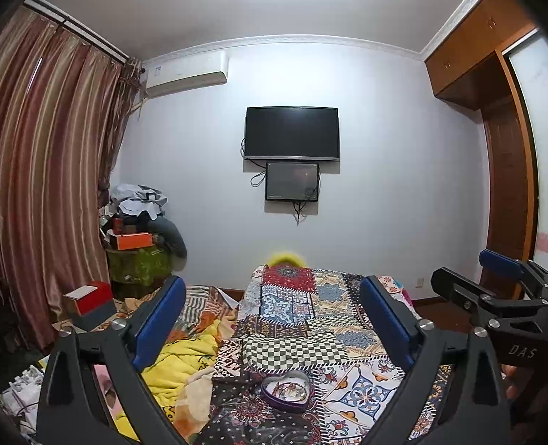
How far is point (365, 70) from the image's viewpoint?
1.519 metres

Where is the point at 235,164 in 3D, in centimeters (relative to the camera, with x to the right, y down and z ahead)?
(-30.8, -46.3, 170.3)

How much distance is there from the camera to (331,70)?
1.550 meters

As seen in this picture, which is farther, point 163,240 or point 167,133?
point 167,133

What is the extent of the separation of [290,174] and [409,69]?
1.674m

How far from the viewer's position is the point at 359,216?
5.447 ft

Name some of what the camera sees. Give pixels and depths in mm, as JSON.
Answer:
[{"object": "patchwork bedspread", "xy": [294, 330], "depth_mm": 681}, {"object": "purple heart-shaped tin", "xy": [287, 390], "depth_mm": 343}]

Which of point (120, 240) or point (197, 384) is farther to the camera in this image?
point (120, 240)

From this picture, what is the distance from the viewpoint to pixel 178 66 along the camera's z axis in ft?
4.987

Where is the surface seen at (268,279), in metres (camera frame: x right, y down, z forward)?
(-0.024, 0.250, 0.939)

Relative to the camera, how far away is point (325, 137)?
156.0 cm

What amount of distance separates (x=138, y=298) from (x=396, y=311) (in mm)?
1829

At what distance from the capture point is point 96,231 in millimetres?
1346

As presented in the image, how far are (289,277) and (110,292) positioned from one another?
987 millimetres

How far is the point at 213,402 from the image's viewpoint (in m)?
0.329

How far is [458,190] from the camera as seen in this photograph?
154.2 cm

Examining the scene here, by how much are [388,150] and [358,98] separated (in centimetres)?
51.8
